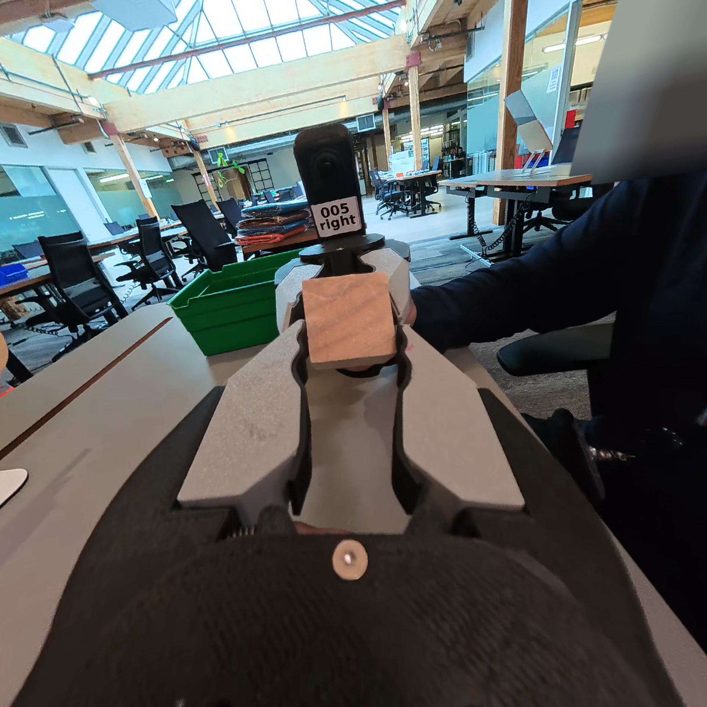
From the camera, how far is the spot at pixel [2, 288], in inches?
77.8
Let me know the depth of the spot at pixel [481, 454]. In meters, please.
0.072
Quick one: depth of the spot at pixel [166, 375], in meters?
0.464
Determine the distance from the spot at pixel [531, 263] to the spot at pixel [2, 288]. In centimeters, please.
303.9
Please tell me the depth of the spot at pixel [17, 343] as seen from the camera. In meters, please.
3.430
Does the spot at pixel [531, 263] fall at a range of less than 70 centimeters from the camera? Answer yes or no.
yes
